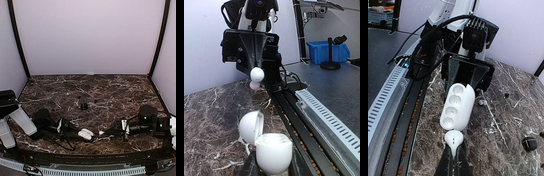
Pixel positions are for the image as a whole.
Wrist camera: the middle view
Between the open white charging case near [273, 151] and the spot at pixel [312, 60], the one closer to the camera is the open white charging case near [273, 151].
The camera is separated from the spot at pixel [277, 79] by 0.510 metres.
The photo places the spot at pixel [328, 143] at a depth of 0.219 metres.
For the spot at pixel [334, 160] versus the spot at pixel [309, 117], closer to the camera is the spot at pixel [334, 160].
The photo places the spot at pixel [238, 12] at a depth of 0.224 metres.
The camera is separated from the spot at pixel [220, 119] by 0.358 metres.
